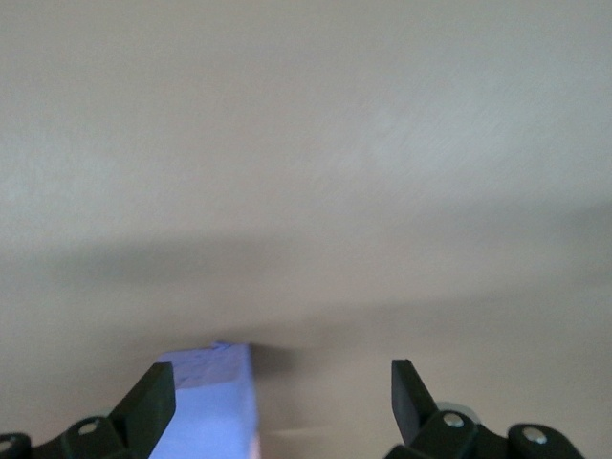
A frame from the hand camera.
Tell me how far it is between pixel (287, 186) and the purple block located at (210, 401). In m, please.
Around 0.141 metres.
the depth at pixel (446, 118)? In m, please.
I'd say 0.257 metres.
From the camera, how far is pixel (396, 352)? In m, please.
Around 0.270 metres.
Depth reading at the purple block located at (210, 401)? In m, please.
Its depth is about 0.204 metres.
What depth does the camera see pixel (146, 276) at? In m, please.
Close to 0.256 metres.
Need depth of pixel (36, 73) from the camera. In m, please.
It's about 0.243 metres away.
